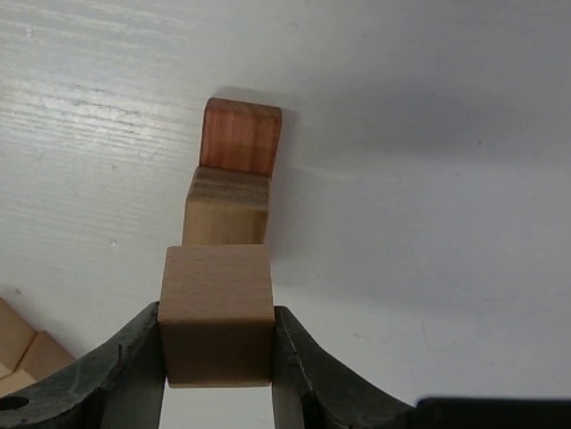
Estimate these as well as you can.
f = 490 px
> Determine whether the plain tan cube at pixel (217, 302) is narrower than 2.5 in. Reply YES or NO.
YES
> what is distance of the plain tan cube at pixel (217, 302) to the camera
~130 mm
